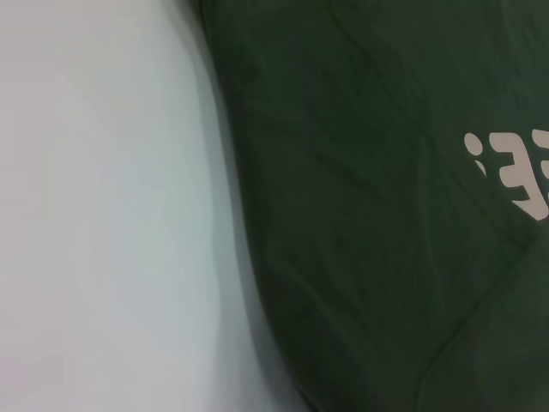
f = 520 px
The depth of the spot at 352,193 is 227 millimeters.
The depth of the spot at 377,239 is 226 millimeters.
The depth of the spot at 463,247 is 253 millimeters.
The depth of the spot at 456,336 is 234 millimeters.
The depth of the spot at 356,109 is 247 millimeters.
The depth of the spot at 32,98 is 179 millimeters.
